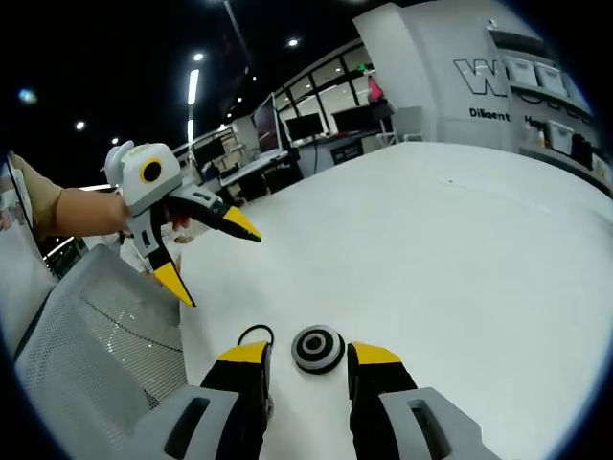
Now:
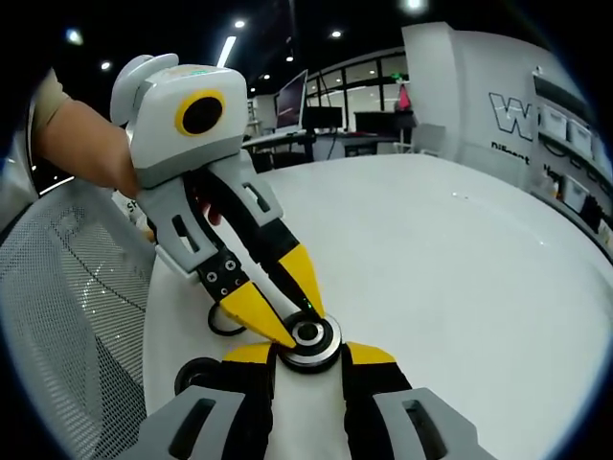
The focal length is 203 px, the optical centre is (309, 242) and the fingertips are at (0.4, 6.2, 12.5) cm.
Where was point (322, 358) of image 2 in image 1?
[328, 361]
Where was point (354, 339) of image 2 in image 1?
[360, 339]
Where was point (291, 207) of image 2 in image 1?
[288, 230]
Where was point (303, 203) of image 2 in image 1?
[298, 223]
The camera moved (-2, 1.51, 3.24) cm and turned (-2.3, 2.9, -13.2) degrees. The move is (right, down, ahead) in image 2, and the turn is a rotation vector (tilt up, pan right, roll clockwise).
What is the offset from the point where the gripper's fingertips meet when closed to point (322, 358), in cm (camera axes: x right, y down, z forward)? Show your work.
Same point in image 1: (328, 361)
Lens distortion: too large to triangulate
Estimated depth ~ 10.6 cm
Right of the camera ~ 0.8 cm
Down from the camera ~ 6.9 cm
Offset = (right, down, depth) - fingertips = (0.8, 6.9, 10.6) - (0.4, 6.2, 12.5) = (0.4, 0.7, -1.9) cm
Between the fingers? yes
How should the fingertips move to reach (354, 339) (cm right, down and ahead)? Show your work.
Same point in image 1: (360, 339)
Lens distortion: too large to triangulate
Estimated depth ~ 13.1 cm
Right of the camera ~ 3.3 cm
Down from the camera ~ 7.0 cm
Offset = (right, down, depth) - fingertips = (3.3, 7.0, 13.1) - (0.4, 6.2, 12.5) = (2.9, 0.8, 0.6) cm
Between the fingers? maybe
